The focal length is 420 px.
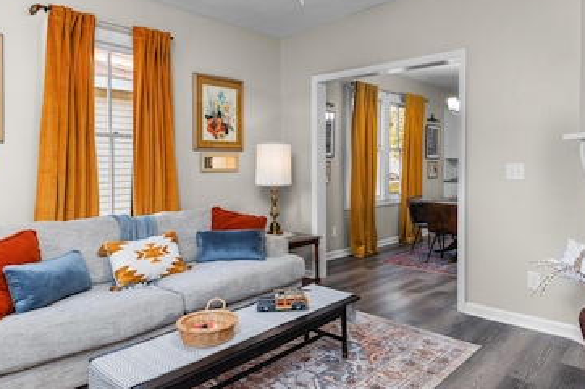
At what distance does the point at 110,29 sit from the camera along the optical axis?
3.34m

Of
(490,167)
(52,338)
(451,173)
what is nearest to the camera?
(52,338)

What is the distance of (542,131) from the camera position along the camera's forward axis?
302 centimetres

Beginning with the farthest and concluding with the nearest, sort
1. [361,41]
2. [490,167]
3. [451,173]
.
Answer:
[451,173], [361,41], [490,167]

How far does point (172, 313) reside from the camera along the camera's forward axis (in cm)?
265

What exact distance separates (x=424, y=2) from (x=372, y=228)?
10.2 ft

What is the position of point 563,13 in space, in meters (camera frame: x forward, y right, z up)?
(2.85, 1.88, 1.27)

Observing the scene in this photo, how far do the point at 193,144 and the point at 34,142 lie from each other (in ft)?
4.40

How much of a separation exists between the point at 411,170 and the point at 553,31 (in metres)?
3.69

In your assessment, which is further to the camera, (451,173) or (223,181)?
(451,173)

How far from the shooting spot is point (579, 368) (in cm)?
259

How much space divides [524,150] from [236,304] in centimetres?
240

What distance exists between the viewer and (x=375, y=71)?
396cm

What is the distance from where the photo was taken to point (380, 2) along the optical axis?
380 cm

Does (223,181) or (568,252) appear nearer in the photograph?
(568,252)

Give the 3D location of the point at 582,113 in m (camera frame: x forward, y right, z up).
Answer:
(2.82, 1.96, 0.56)

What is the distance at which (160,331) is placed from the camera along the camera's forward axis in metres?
2.65

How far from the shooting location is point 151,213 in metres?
3.59

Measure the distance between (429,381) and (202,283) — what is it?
1.51 m

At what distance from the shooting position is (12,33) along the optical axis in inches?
113

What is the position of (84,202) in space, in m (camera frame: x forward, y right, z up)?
(3.21, -1.57, -0.05)

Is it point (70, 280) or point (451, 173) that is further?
point (451, 173)

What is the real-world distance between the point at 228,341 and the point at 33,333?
0.97 m
